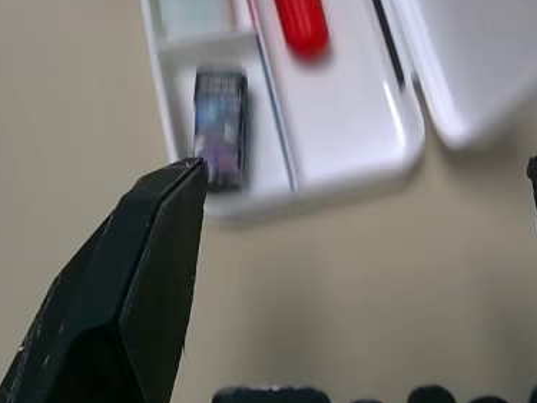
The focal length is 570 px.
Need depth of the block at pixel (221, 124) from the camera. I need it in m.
around 0.184 m
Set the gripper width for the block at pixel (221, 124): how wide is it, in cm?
around 1.7 cm
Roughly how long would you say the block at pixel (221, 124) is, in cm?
around 4.1 cm
